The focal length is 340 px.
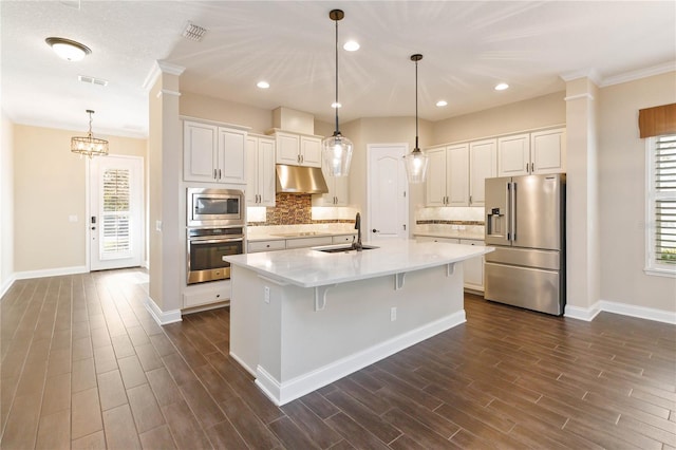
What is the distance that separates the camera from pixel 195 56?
3.63m

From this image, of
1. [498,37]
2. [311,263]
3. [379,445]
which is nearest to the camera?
[379,445]

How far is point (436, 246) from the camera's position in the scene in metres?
3.77

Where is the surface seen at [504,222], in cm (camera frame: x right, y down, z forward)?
(237, -4, 477)

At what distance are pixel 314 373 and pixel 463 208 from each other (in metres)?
4.55

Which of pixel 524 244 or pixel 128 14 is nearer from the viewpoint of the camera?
pixel 128 14

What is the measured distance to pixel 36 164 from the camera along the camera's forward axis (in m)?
6.32

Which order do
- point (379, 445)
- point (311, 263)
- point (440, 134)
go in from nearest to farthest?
point (379, 445)
point (311, 263)
point (440, 134)

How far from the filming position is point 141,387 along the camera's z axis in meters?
2.56

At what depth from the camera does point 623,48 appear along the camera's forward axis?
11.5 ft

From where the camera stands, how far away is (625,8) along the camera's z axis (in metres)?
2.79

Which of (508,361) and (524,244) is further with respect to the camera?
(524,244)

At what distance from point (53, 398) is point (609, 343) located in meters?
4.89

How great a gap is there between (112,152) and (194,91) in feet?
12.0

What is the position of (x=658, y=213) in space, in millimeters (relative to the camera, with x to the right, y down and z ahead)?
(3874, -134, 4051)

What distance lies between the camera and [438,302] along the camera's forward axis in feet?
12.3

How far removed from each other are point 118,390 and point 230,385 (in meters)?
0.82

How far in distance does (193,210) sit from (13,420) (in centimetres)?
258

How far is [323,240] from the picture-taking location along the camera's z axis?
5.52 m

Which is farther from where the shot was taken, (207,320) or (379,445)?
(207,320)

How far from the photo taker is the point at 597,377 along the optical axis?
8.91 feet

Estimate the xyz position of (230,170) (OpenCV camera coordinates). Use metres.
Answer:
(-1.48, -0.75, 4.62)

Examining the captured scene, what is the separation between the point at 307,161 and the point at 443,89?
236cm
